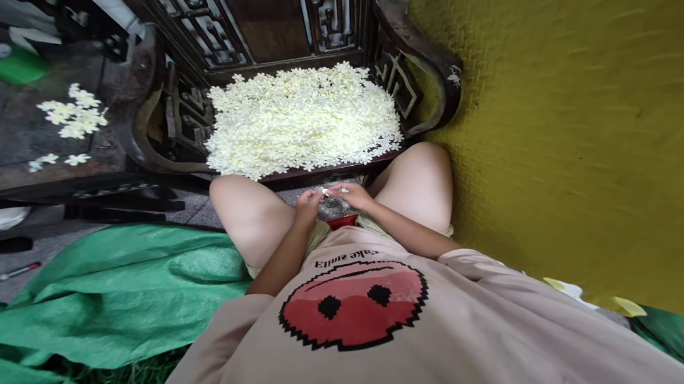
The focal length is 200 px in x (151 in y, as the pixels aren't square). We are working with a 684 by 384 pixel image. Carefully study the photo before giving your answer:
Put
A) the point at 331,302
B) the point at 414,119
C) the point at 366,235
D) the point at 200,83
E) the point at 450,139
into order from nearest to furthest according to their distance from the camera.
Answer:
the point at 331,302
the point at 366,235
the point at 450,139
the point at 414,119
the point at 200,83

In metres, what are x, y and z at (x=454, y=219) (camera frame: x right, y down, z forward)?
(0.294, 0.092, 0.521)

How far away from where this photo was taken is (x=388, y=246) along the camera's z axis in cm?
37.7

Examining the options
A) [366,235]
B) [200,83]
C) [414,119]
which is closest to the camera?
[366,235]

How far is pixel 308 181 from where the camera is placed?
0.900 m

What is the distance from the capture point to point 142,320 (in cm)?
49.2

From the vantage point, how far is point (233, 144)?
49.8 centimetres

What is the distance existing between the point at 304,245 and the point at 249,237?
0.112 metres

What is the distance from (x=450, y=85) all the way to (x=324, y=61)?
498 millimetres

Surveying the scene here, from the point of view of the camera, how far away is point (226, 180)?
1.428 feet

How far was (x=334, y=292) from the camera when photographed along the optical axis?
0.252 metres

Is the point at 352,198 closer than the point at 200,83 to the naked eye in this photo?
Yes

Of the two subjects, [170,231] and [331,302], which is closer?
[331,302]

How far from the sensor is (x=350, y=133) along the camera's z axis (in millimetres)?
527

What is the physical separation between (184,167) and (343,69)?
2.038 ft

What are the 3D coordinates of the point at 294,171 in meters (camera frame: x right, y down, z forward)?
(-0.136, -0.078, 0.571)

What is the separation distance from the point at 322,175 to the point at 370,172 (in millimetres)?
209

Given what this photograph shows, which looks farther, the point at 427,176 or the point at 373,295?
the point at 427,176

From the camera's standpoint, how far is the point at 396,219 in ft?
1.259

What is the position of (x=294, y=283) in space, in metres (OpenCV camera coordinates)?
(-0.071, 0.182, 0.306)

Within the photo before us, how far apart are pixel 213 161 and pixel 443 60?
0.597 metres

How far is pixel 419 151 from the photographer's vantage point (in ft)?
1.488

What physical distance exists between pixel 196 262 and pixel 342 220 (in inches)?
15.52
